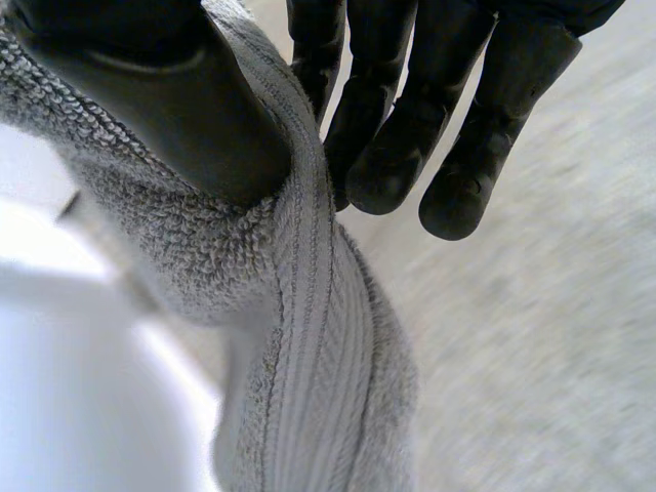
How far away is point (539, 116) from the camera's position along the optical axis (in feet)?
1.796

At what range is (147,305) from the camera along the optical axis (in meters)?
0.741

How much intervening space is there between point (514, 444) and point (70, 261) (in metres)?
0.757

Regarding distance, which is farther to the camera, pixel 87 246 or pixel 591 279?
pixel 87 246

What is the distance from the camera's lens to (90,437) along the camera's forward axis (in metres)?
0.451

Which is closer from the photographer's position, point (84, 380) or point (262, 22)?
point (84, 380)

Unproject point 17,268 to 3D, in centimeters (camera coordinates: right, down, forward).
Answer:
(-47.5, 3.9, 62.0)

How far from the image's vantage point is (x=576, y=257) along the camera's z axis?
499mm

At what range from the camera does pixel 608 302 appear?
0.478 m

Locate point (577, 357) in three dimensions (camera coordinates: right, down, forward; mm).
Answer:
(303, 137, 479)

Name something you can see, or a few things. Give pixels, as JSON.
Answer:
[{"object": "towel", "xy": [309, 359]}]

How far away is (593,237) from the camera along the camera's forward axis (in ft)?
1.628

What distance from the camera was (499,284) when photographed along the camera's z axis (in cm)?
52.7

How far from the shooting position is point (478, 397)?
0.511m

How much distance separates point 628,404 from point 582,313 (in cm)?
10.8

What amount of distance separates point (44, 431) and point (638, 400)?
25.64 inches

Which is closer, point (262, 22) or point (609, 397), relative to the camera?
point (609, 397)

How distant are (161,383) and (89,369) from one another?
102mm
